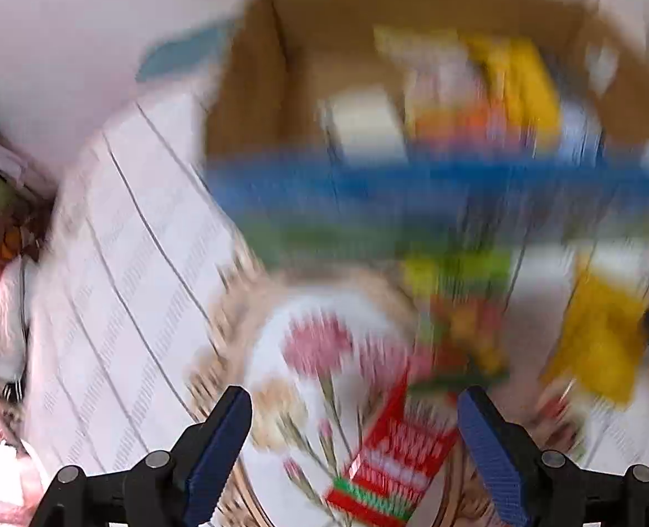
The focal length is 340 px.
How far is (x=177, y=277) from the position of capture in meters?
0.244

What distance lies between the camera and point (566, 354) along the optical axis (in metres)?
0.173

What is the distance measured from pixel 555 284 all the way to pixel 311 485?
21.2cm

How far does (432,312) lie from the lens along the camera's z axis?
0.204m

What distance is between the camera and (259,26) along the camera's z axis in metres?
0.224

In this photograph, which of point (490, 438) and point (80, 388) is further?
point (80, 388)

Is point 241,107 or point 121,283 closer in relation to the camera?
point 241,107

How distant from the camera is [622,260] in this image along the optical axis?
0.584 ft

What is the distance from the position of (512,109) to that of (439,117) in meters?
0.058

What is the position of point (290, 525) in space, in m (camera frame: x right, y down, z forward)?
(-0.028, 0.177, 0.182)

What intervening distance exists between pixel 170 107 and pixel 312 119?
0.566 feet

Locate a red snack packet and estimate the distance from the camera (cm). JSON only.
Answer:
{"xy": [395, 465], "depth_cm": 18.3}

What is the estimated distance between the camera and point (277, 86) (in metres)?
0.266

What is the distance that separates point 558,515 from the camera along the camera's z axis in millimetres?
43

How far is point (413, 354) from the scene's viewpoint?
20.0cm

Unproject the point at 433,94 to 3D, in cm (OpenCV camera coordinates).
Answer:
(7.7, -12.8, 22.2)

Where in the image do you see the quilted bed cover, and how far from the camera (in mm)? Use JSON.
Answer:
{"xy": [129, 277], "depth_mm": 254}

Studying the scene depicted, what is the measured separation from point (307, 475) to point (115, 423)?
16.9 centimetres

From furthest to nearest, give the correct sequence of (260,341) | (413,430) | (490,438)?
1. (260,341)
2. (413,430)
3. (490,438)
